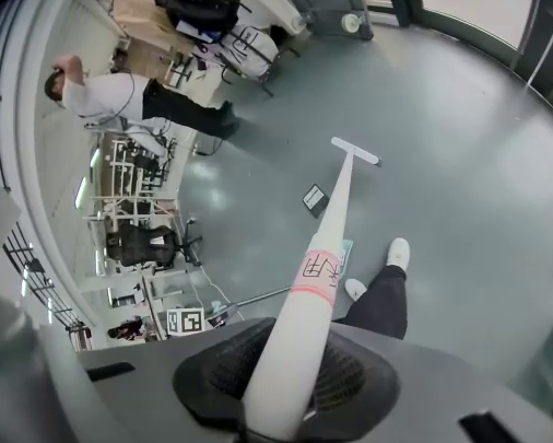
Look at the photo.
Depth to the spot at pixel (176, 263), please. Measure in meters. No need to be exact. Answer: 3.08
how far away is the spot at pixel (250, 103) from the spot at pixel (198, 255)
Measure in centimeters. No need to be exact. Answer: 213
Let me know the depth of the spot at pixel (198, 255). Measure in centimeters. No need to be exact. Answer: 236
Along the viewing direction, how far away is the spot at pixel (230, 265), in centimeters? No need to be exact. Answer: 176
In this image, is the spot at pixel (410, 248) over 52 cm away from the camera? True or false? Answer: True
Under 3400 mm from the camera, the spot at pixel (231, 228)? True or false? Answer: True
